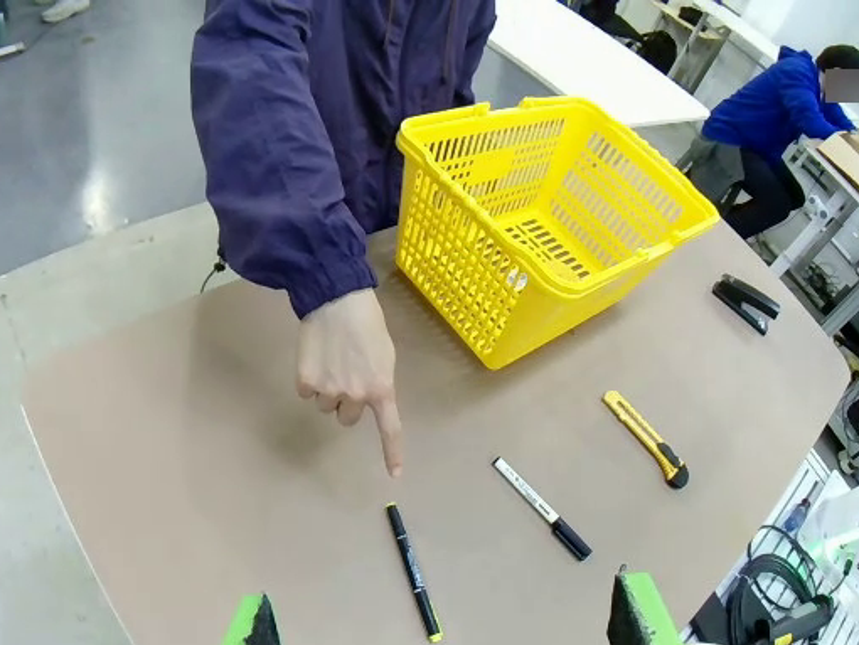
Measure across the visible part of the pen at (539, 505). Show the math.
Physical size ≈ 13.7 cm
Edge pixels: (496, 457), (585, 556)
Size in the image = √((585 - 496)² + (556 - 457)²) = 133 px
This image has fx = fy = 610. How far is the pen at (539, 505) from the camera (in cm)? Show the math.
Depth = focal length · physical size / size in the image = 610 · 13.7 / 133 = 62.8 cm
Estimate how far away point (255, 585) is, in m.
0.50
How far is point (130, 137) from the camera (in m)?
2.03
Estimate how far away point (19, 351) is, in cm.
146.7
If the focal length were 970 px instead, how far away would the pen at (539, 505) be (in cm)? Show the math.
Depth = focal length · physical size / size in the image = 970 · 13.7 / 133 = 99.9 cm
